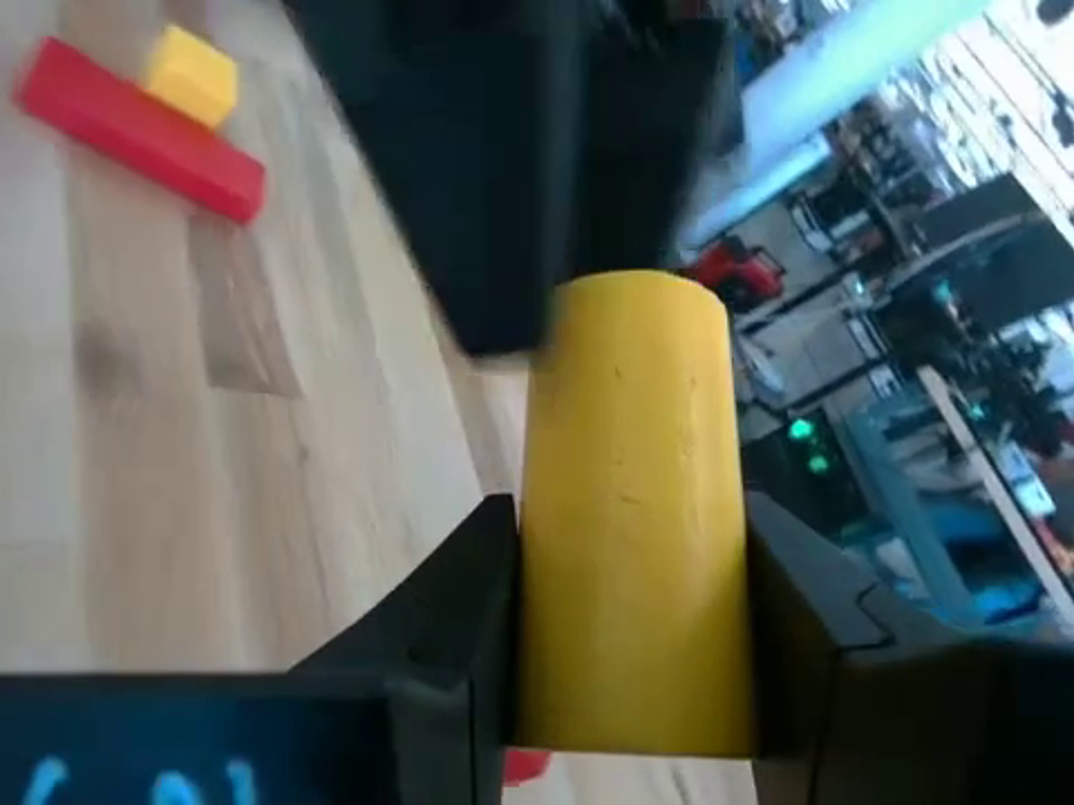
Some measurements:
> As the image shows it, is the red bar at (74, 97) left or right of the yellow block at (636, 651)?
left
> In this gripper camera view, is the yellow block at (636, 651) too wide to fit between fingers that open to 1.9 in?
nope
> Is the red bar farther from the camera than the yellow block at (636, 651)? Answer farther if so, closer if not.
farther
